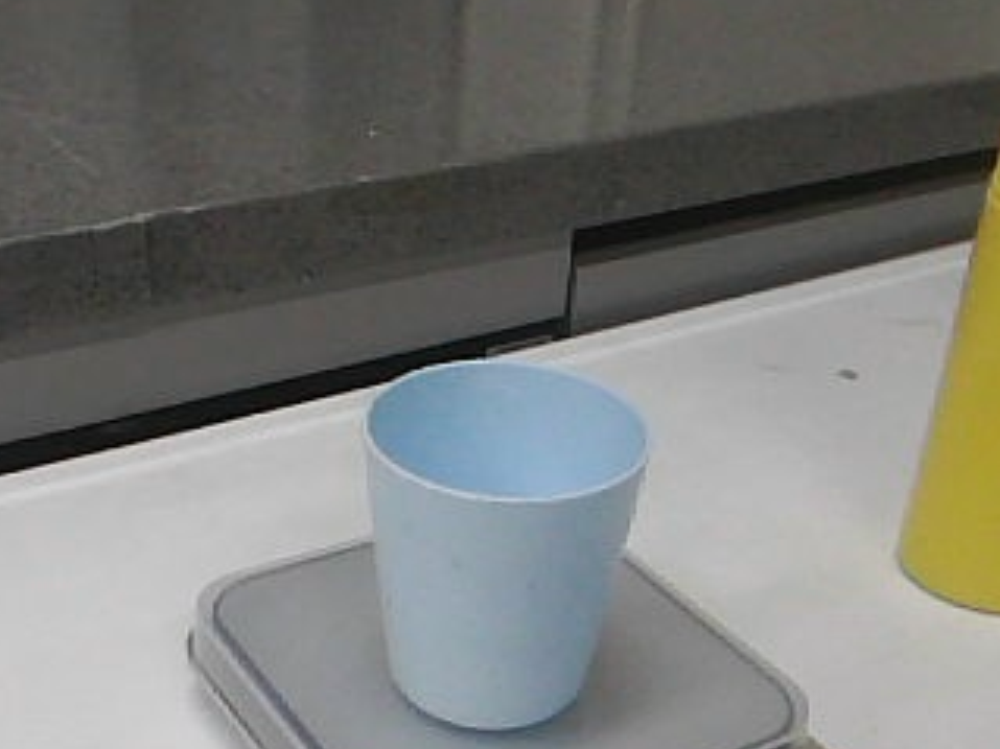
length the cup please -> Roughly 10.3 cm at its longest.
